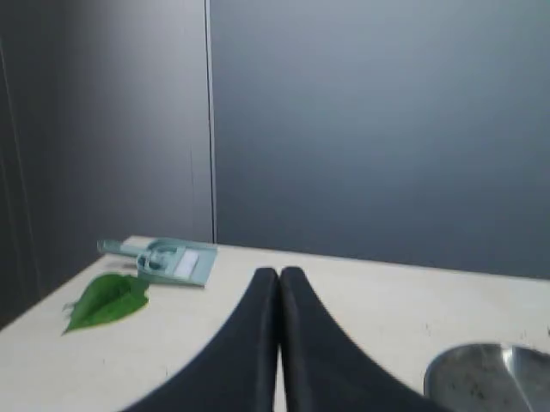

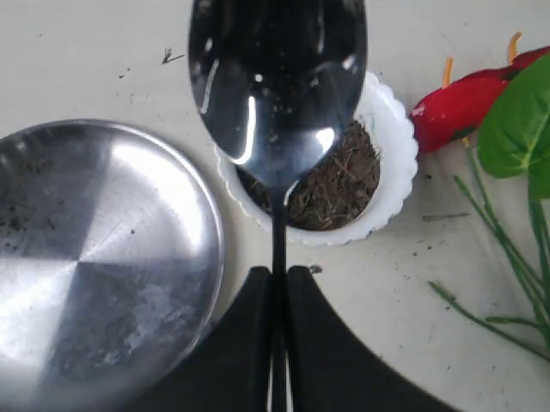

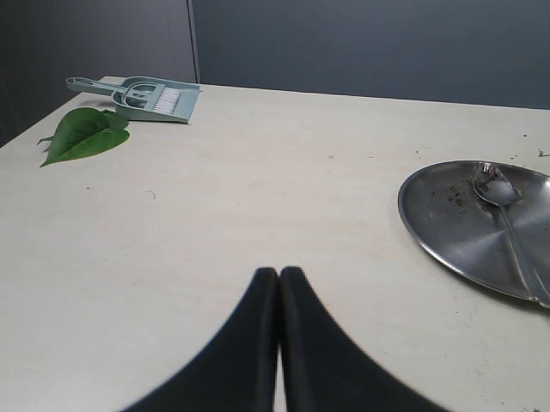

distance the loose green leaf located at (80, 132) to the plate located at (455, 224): 45cm
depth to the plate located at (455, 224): 41cm
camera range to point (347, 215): 43cm
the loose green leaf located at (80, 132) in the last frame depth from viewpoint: 54cm
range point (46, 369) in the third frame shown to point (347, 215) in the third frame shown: 28cm
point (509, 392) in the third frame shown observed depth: 27cm
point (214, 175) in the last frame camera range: 48cm
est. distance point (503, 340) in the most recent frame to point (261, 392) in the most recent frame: 31cm
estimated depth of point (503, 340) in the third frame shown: 31cm
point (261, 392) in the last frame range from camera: 6cm
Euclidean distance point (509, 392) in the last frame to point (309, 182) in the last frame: 27cm
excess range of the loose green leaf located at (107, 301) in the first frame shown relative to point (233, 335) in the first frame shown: 46cm
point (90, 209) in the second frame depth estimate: 31cm
